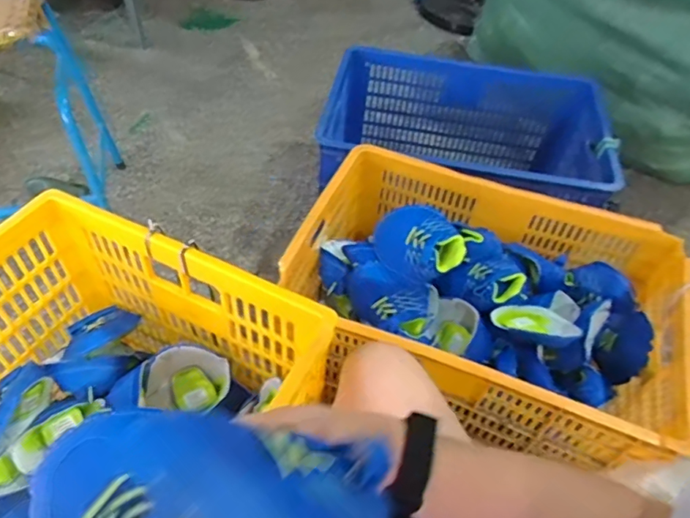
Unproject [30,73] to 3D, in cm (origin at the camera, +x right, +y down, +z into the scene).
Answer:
(-108.9, -64.1, 174.6)

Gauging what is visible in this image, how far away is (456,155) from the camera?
4.902 ft

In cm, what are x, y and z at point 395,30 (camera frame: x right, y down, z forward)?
(17.7, -81.9, 189.9)

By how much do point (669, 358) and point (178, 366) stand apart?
2.379ft

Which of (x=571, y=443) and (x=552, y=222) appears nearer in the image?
(x=571, y=443)

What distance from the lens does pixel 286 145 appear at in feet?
5.04

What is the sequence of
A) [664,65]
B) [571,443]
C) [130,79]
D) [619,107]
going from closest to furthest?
[571,443]
[664,65]
[619,107]
[130,79]

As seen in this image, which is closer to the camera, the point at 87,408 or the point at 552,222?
the point at 87,408

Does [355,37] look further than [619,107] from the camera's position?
Yes

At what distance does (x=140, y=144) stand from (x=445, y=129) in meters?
0.85

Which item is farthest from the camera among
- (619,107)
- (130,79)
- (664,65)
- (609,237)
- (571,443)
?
(130,79)

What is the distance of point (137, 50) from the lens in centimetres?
184.0

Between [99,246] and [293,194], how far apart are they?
663mm

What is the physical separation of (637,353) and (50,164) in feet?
4.76

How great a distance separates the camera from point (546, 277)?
3.135ft

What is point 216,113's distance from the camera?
63.74 inches

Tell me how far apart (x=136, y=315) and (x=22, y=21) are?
1.784 ft

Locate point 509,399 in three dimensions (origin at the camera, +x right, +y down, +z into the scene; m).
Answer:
(0.231, 0.199, 0.743)

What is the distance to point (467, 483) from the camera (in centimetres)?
38.0

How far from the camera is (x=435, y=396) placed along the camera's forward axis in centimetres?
60.1

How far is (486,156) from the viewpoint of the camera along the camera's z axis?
1.48m

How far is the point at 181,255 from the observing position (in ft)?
2.19

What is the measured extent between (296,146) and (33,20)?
759 mm
